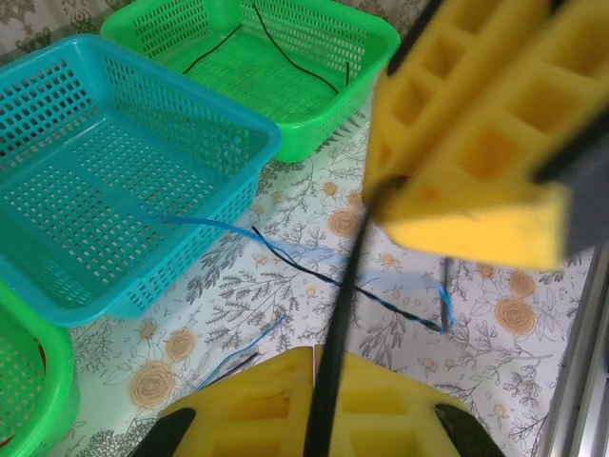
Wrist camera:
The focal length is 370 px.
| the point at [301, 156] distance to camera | 472 millimeters |
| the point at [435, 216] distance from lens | 78 millimeters |
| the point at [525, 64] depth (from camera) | 69 millimeters |
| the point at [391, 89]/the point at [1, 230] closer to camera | the point at [391, 89] |
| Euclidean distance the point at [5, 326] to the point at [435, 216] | 443 millimeters |
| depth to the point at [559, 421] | 320 millimeters |
